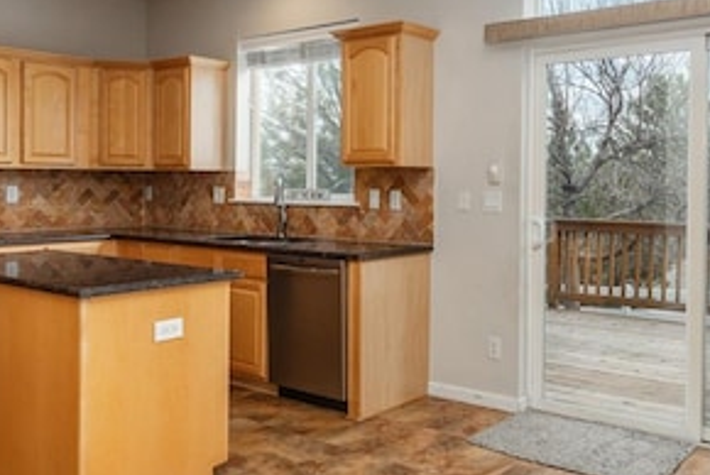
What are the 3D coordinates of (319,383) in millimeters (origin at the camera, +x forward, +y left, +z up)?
(4300, 177, -809)

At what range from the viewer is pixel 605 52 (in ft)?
12.4

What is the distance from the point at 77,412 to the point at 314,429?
1.47m

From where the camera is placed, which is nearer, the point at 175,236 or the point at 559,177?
the point at 559,177

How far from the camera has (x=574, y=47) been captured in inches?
153

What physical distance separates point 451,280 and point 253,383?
1388 millimetres

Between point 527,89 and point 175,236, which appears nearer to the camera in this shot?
point 527,89

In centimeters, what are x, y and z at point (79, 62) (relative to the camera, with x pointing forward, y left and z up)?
(574, 199, 130)

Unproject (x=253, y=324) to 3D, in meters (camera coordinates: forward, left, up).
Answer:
(4.62, 0.58, -0.51)

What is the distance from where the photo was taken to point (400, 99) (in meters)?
4.30

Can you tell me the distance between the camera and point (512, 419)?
13.2ft

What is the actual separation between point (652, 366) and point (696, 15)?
177 centimetres

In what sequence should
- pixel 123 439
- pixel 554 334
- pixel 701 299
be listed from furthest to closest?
pixel 554 334 > pixel 701 299 > pixel 123 439

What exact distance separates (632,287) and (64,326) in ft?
8.67

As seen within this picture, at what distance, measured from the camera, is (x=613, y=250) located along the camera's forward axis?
152 inches

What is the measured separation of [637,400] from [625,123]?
1452 millimetres

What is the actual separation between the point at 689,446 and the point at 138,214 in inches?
187

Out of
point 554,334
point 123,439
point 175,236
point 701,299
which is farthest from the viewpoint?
point 175,236

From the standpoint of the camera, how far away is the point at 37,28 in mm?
5914

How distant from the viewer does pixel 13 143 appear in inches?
214

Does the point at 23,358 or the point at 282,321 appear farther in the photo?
the point at 282,321

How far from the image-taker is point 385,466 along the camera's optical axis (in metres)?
3.45

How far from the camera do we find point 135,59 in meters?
6.32
